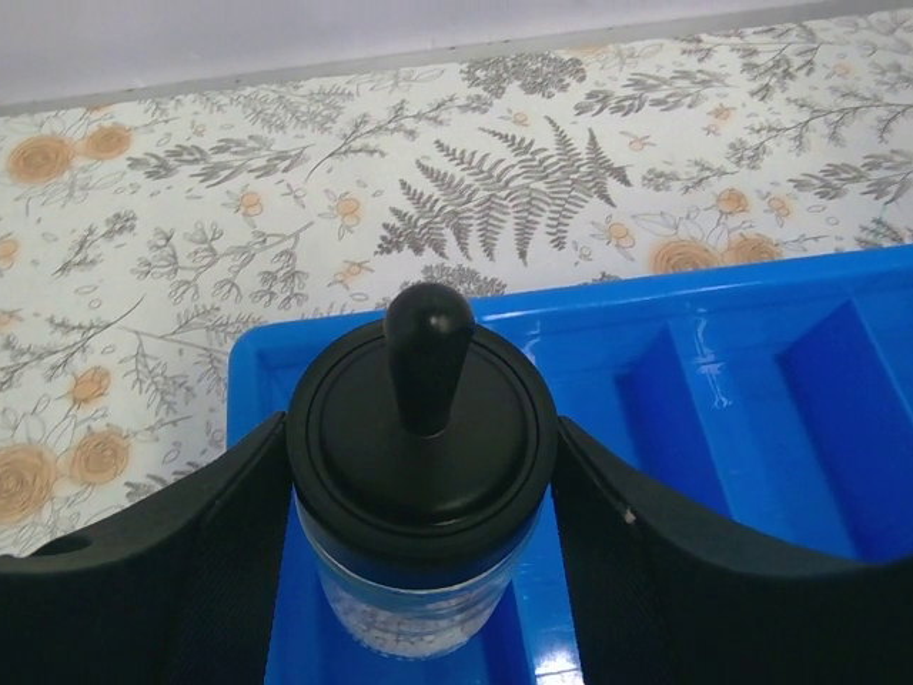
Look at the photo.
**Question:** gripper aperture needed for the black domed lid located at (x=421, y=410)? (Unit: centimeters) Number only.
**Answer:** 5.9

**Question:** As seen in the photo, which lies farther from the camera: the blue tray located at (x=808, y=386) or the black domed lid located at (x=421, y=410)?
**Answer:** blue tray

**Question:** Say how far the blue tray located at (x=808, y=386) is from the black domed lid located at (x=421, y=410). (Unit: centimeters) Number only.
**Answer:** 23.8

